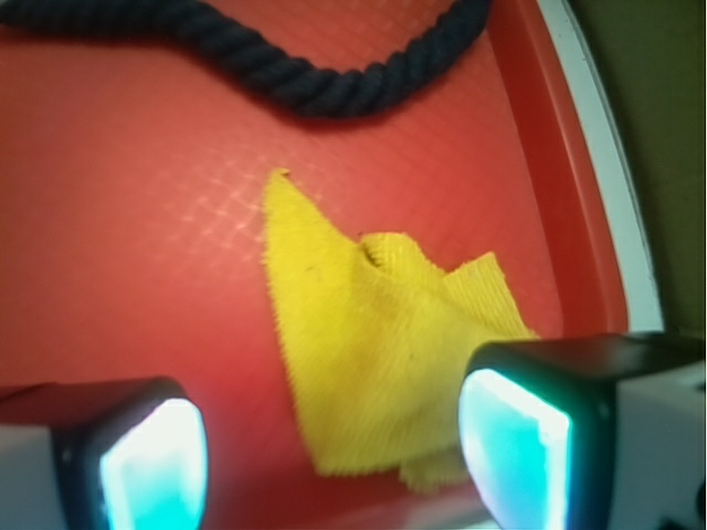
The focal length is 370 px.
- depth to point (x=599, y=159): 6.4 inches
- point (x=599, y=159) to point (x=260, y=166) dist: 6.1 inches
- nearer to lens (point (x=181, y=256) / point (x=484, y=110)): point (x=181, y=256)
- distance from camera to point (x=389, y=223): 5.5 inches
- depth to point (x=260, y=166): 5.2 inches
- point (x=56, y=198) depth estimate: 4.7 inches
